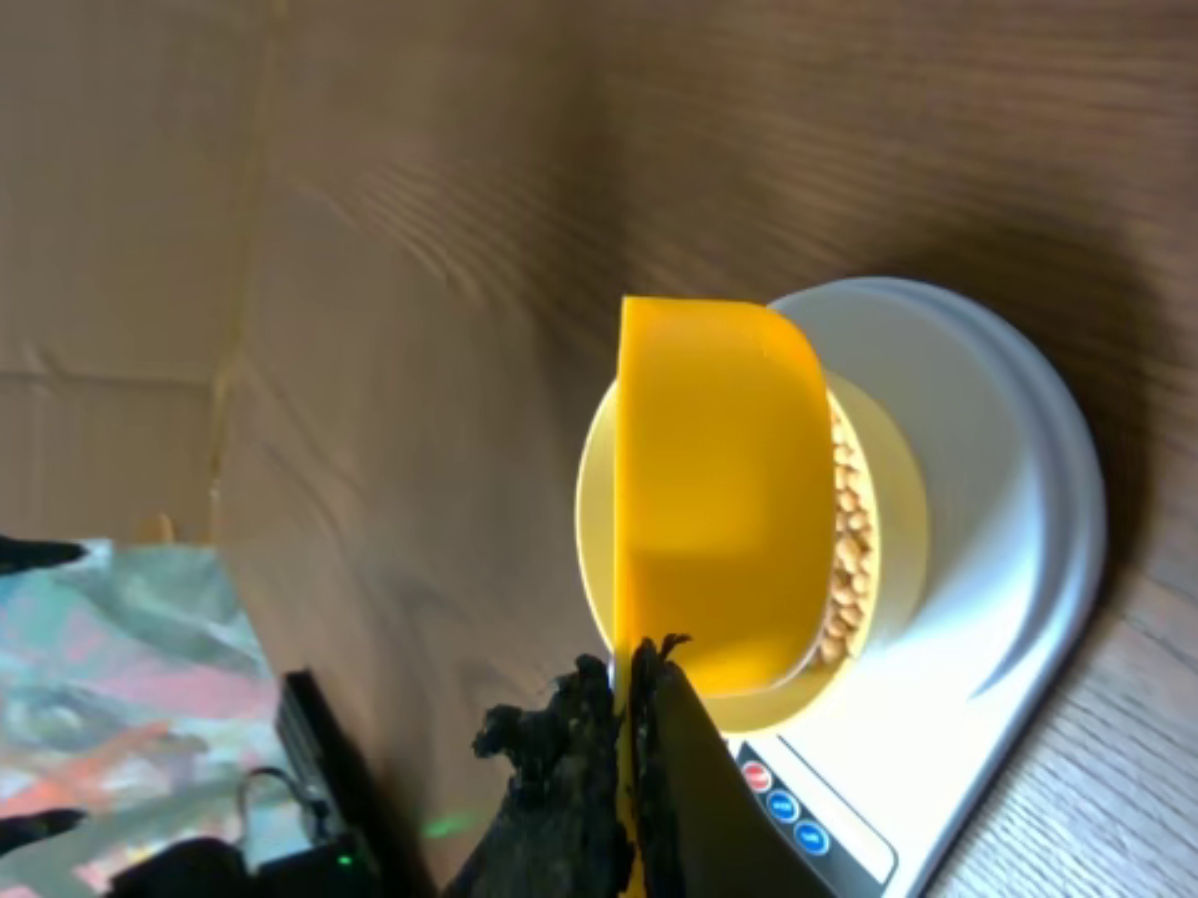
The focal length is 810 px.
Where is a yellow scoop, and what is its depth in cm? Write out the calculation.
Position in the image: (725, 450)
Endpoints: (717, 695), (731, 303)
Size in pixels = √((731 - 717)² + (695 - 303)²) = 392 px
Real size ≈ 6.0 cm
Depth = focal length × real size / size in pixels = 810 × 6.0 / 392 = 12.4 cm
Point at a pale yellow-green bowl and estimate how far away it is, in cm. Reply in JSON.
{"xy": [887, 502], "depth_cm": 19.7}
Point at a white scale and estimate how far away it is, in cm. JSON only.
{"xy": [869, 774], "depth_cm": 26.1}
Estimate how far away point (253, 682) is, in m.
1.15
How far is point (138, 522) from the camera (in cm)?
94.8
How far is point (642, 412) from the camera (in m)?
0.12
